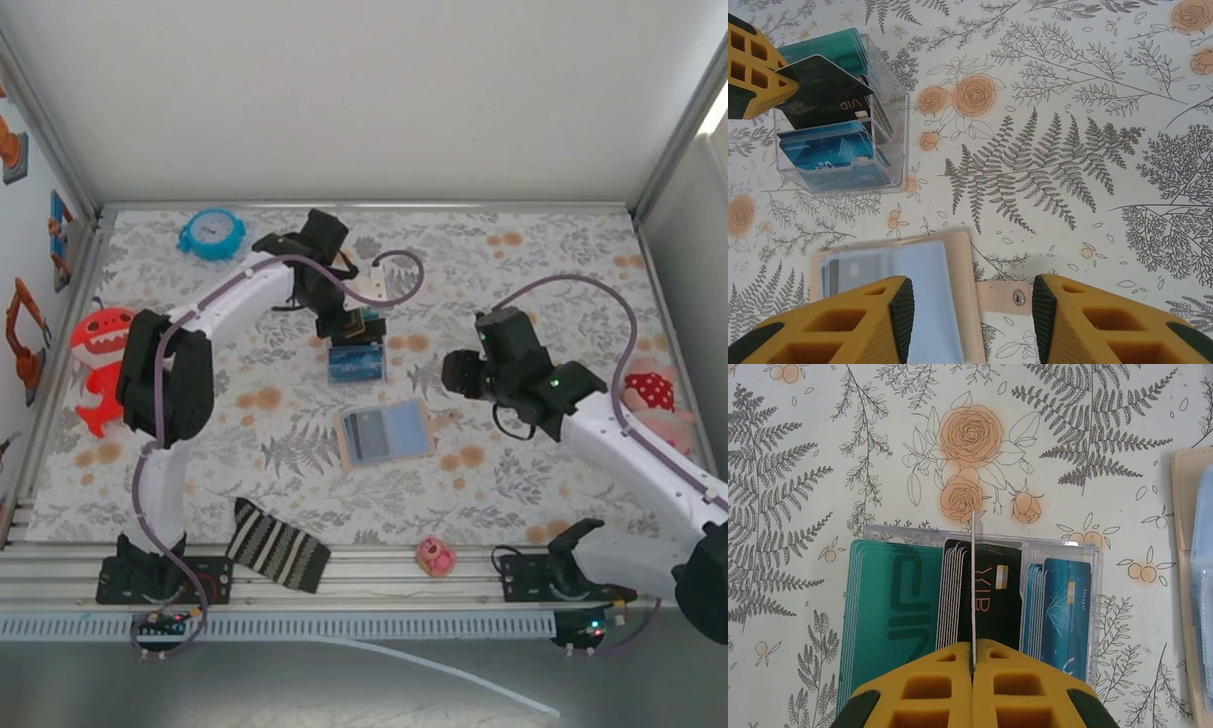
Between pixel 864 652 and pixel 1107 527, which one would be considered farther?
pixel 1107 527

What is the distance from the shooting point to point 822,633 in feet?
0.612

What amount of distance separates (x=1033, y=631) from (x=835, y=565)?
0.425ft

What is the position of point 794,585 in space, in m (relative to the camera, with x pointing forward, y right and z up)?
(0.190, -0.111, -0.025)

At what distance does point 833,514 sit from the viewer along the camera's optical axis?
0.625 feet

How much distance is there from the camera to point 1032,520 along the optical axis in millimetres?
181

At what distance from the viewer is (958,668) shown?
73 mm

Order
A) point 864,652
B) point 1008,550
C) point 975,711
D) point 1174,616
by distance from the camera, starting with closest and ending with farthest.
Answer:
1. point 975,711
2. point 864,652
3. point 1008,550
4. point 1174,616

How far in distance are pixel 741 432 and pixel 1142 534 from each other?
0.873ft

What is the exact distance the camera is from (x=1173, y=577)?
0.173 m

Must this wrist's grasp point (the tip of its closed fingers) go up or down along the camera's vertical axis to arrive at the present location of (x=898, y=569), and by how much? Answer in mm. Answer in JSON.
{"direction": "up", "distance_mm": 25}

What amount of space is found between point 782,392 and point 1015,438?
0.158 meters

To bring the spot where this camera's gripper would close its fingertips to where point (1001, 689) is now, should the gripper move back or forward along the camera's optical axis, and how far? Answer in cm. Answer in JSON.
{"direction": "back", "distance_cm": 2.4}

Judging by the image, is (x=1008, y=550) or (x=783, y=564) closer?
(x=1008, y=550)

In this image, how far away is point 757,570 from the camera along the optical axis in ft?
0.630

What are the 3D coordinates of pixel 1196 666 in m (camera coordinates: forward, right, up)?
(0.169, 0.131, -0.069)

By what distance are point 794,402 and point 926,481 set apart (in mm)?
105

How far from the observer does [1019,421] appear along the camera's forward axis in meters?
0.185

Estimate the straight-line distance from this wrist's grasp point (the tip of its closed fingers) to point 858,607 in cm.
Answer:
5.0

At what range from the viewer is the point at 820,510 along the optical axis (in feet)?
0.627

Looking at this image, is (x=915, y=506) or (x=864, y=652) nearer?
(x=864, y=652)

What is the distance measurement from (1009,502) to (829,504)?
4.53 inches

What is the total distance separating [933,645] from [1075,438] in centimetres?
14.6

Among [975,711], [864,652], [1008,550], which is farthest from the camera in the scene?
[1008,550]

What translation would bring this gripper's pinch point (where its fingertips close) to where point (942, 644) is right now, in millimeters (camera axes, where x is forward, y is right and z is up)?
(28, -12, -5)

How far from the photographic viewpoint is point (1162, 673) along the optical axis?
0.171 metres

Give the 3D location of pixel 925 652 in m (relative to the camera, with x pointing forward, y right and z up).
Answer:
(0.133, -0.019, -0.047)
